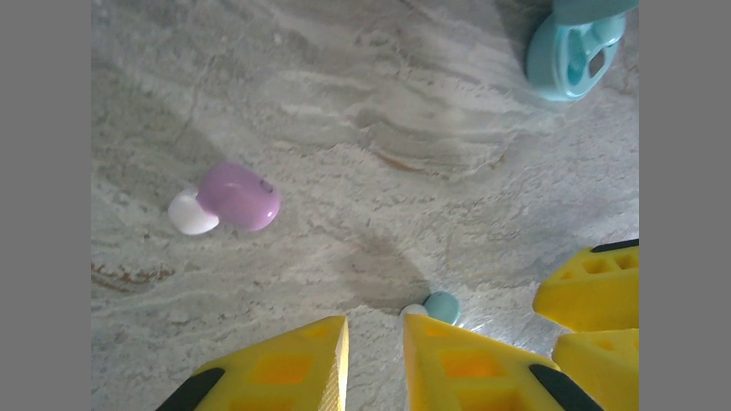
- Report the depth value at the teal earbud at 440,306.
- About 14.9 cm.
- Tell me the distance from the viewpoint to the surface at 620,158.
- It's 23.5 cm away.
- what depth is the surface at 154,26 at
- Around 8.1 cm.
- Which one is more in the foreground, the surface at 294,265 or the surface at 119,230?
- Should be the surface at 119,230.
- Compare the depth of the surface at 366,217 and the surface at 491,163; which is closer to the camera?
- The surface at 366,217, I think.
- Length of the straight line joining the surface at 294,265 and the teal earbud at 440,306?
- Somewhere around 7.1 cm.
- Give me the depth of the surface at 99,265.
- The surface at 99,265 sits about 8.5 cm away.
